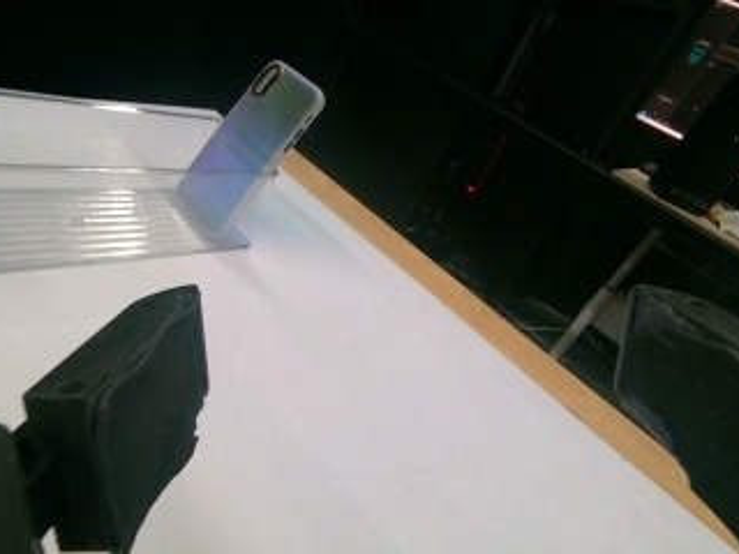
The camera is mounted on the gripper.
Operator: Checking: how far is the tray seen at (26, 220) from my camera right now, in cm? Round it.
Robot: About 34 cm
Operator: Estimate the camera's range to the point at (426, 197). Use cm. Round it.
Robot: About 177 cm
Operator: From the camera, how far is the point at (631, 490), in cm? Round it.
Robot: About 38 cm
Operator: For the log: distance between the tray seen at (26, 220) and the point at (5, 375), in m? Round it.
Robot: About 0.13 m
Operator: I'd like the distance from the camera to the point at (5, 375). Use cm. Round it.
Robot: About 25 cm
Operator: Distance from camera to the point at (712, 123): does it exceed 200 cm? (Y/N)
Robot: N
